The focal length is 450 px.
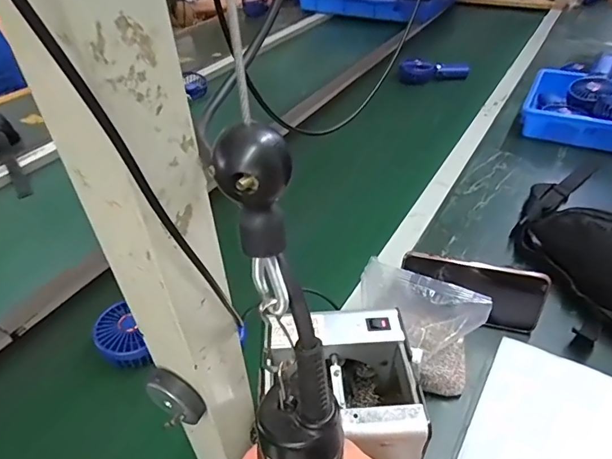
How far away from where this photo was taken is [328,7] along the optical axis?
1.723m

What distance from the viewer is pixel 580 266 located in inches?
23.83

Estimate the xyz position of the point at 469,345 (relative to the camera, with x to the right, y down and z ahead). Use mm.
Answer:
(207, 148, 561)

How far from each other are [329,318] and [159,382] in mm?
170

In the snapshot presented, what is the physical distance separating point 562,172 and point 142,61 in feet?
2.836

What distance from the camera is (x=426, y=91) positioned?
122.8 cm

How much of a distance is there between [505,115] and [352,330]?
83.2 centimetres

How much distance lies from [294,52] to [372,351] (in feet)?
4.894

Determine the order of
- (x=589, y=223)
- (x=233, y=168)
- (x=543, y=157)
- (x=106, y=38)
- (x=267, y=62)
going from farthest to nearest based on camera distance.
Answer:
(x=267, y=62) > (x=543, y=157) > (x=589, y=223) > (x=106, y=38) > (x=233, y=168)

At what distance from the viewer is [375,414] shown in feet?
1.077

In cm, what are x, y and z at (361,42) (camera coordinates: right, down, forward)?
(20.1, -66.6, 165.4)

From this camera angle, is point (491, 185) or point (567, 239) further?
point (491, 185)

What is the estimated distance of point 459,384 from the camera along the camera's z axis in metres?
0.487

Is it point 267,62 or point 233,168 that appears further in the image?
point 267,62

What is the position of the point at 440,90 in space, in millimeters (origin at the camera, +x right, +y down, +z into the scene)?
(362, -370, 1230)

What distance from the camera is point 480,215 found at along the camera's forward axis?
0.741 m

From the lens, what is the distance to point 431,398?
493 mm

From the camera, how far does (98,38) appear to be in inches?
5.84

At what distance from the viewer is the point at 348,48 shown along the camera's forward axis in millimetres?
1665

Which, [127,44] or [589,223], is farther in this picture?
[589,223]

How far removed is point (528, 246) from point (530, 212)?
0.068 m

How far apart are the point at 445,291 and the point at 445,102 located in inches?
35.38

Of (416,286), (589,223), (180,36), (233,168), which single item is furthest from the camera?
(180,36)
